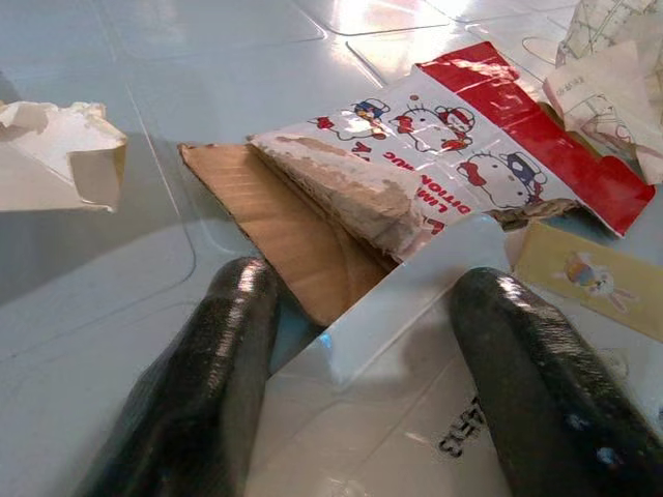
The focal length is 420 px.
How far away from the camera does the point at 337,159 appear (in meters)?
0.130

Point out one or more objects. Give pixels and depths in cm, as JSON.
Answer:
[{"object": "wrapper", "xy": [455, 156], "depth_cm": 15.1}, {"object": "white carton", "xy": [393, 413], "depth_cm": 9.5}]

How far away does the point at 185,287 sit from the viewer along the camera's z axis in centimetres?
11.2

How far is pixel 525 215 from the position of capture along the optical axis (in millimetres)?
135

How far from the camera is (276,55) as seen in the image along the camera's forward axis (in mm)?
205

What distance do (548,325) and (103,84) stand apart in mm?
174

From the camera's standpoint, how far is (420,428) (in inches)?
3.65

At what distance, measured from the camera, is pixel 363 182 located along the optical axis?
12.5cm

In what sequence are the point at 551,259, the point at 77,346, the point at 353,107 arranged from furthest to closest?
the point at 353,107 → the point at 551,259 → the point at 77,346

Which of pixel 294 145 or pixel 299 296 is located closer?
pixel 299 296

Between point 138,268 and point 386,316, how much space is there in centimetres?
6.7

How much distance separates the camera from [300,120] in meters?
0.171

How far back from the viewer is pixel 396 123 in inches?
5.94

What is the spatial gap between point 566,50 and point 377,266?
173 mm

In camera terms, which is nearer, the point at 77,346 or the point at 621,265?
the point at 77,346

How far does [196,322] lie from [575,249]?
10.3cm

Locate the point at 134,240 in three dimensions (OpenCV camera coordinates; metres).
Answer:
(-0.056, -0.002, 0.117)

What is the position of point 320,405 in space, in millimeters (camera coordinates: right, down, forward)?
(-3, 35, 93)
